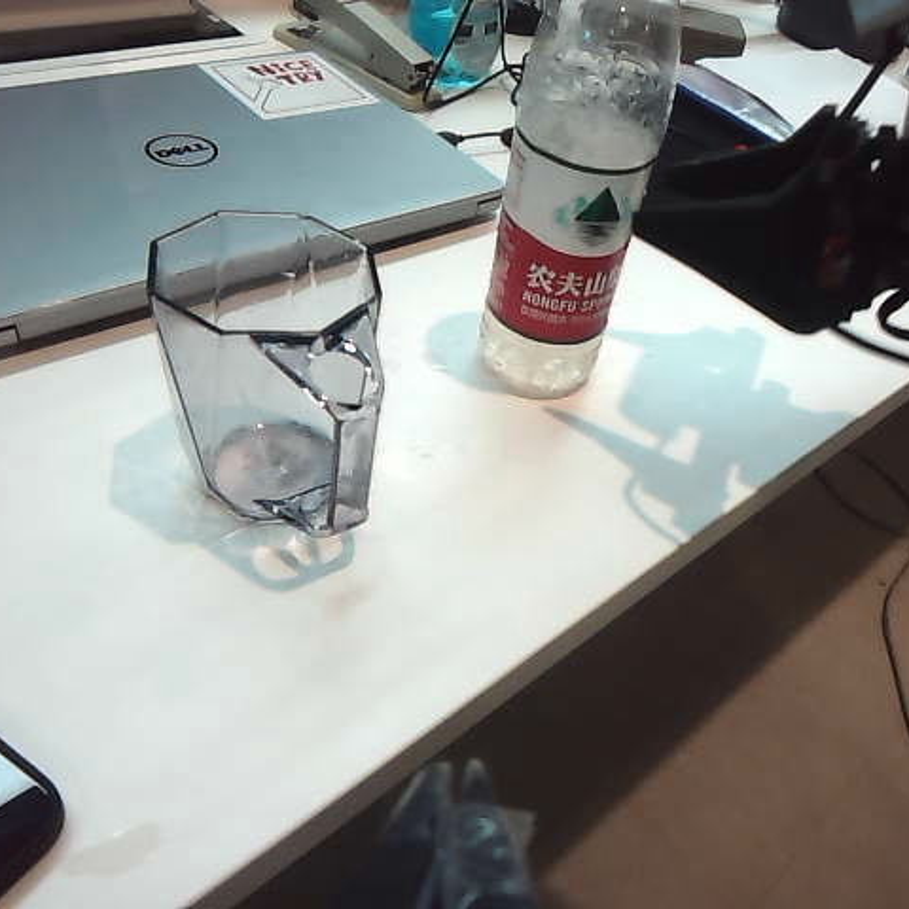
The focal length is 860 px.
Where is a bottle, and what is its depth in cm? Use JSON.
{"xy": [595, 93], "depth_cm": 34.0}
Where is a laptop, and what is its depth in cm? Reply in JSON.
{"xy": [50, 184], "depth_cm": 45.9}
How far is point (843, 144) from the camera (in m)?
0.35
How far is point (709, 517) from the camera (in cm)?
40.4
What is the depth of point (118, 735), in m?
0.28
